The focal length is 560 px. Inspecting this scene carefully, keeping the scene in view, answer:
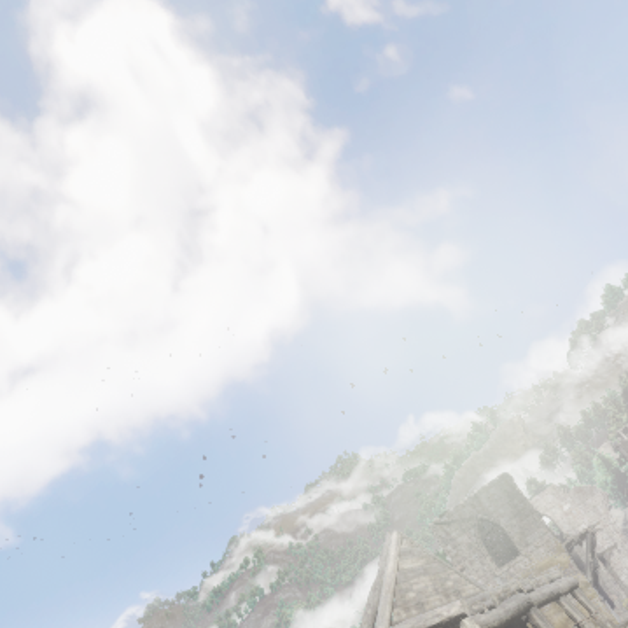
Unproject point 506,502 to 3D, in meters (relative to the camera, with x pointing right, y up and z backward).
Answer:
(11.86, -11.59, -34.25)

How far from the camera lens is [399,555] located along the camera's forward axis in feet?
64.6

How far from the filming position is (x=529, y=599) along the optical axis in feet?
59.0

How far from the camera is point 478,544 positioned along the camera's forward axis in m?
34.0

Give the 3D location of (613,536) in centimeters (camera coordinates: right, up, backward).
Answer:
(2769, -2051, -5141)

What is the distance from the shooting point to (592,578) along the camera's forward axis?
30.9 m

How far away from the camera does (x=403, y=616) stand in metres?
17.4

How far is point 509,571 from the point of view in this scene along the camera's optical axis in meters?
32.8

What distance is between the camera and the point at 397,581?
18629mm

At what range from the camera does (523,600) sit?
1767cm

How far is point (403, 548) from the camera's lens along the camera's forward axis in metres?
20.4

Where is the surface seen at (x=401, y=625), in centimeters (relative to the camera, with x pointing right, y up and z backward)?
(249, -874, -1580)
